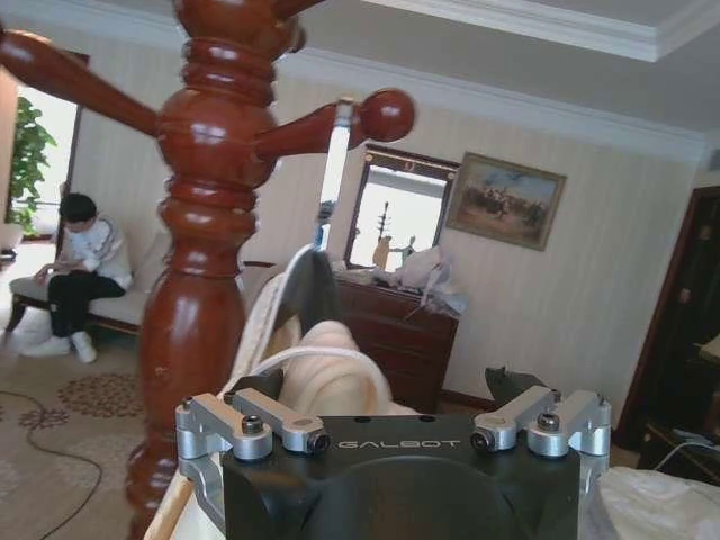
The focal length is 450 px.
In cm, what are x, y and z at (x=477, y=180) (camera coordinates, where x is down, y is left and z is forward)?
(-74.4, -89.8, 344.4)

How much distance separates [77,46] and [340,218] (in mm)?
2501

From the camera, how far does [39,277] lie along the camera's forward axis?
280.3cm

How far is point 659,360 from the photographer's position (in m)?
3.41

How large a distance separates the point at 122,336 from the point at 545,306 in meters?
3.34

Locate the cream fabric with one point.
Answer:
(332, 372)

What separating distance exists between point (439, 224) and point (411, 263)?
470 mm

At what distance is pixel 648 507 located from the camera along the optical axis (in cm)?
147.5

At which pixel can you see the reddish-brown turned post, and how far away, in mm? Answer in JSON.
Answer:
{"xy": [204, 259], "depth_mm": 333}

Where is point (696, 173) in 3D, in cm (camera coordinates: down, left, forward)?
(-77.6, -253.6, 333.0)

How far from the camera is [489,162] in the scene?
11.238 ft

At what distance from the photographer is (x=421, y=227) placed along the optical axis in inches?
136.95

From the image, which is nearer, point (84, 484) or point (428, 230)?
point (84, 484)

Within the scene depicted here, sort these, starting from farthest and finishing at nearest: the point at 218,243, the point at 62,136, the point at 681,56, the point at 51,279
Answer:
the point at 62,136 > the point at 51,279 > the point at 681,56 > the point at 218,243

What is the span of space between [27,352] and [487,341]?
10.687 ft

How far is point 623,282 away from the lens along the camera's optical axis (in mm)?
3479

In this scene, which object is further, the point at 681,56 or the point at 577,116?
the point at 577,116

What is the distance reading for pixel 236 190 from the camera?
32.5 cm

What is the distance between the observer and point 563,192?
3.43 meters
